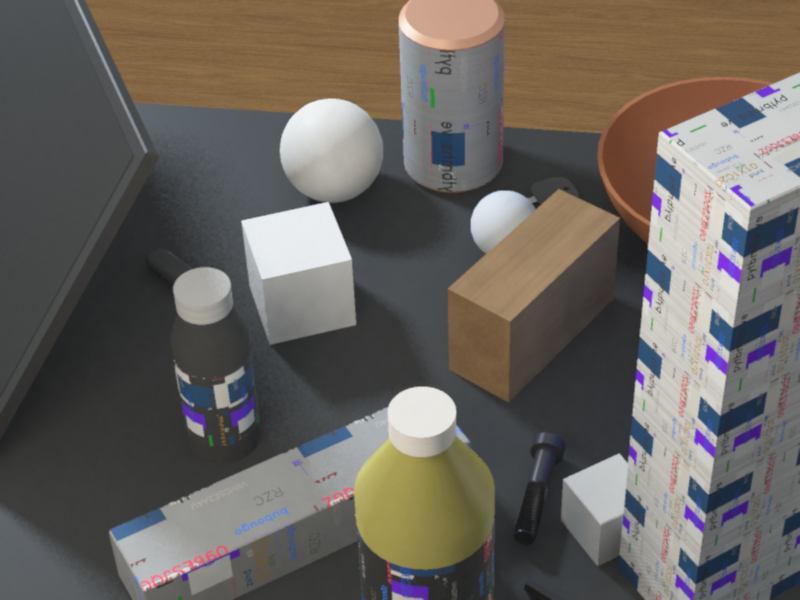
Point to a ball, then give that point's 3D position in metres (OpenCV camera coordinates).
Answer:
(331, 150), at (-0.043, -0.094, 1.082)

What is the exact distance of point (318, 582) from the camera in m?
0.908

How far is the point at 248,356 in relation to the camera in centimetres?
93.2

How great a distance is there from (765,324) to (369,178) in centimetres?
42.5

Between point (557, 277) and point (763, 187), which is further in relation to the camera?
point (557, 277)

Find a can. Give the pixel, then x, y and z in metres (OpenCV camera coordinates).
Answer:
(452, 92), at (0.033, -0.129, 1.070)

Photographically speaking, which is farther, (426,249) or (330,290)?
(426,249)

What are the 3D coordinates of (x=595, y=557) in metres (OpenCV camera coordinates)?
(0.103, 0.136, 0.907)

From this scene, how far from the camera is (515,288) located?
3.181 feet

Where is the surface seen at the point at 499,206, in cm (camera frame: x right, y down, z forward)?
(6.1, -5.7, 105.7)

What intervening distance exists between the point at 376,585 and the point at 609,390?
0.814 ft

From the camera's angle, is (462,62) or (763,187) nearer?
(763,187)

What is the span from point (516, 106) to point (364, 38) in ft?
0.978

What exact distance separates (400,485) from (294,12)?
211.4 centimetres

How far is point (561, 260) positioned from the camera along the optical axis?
98.5cm

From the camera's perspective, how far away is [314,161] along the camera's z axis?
3.558 feet

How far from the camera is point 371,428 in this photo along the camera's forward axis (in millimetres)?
932

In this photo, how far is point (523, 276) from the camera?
97.7 cm

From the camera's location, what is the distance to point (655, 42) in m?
2.710
